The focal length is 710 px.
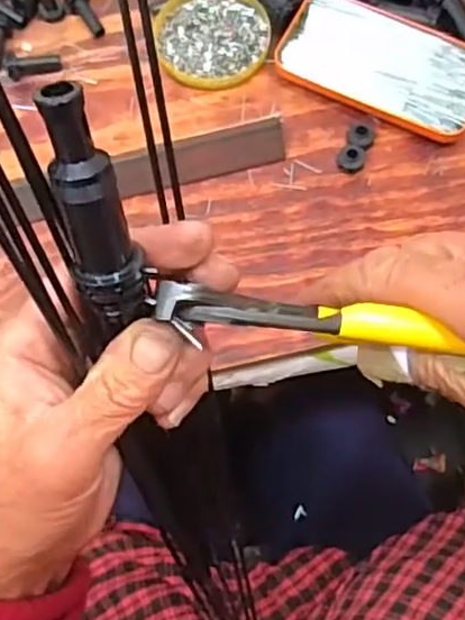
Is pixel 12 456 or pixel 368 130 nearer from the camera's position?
pixel 12 456

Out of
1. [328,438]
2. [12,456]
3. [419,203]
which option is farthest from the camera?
[328,438]

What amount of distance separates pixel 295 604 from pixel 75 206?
1.397 ft

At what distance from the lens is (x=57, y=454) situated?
9.18 inches

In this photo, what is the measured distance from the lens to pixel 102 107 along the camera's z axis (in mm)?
520

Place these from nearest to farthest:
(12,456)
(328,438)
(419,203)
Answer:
(12,456)
(419,203)
(328,438)

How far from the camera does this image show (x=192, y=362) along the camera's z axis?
26.1 cm

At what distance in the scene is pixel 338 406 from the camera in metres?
0.615

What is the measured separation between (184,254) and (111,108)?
0.317 meters

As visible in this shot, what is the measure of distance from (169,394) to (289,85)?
327 millimetres

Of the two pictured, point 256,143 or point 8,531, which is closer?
point 8,531

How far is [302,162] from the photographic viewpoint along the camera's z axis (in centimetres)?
49.1

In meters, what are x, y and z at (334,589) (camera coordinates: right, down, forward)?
(0.077, 0.211, 0.533)

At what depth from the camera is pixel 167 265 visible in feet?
0.786

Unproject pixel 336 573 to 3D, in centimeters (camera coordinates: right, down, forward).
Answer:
(8.0, 20.1, 53.8)

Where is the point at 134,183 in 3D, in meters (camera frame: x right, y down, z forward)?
(-0.065, -0.084, 0.472)

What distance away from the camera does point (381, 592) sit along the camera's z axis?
0.499 metres

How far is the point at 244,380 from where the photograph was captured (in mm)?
475

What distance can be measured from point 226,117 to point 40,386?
313 millimetres

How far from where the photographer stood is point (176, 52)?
1.706 ft

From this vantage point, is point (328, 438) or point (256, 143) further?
point (328, 438)

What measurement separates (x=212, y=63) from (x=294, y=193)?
121mm

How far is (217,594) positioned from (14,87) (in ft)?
1.333
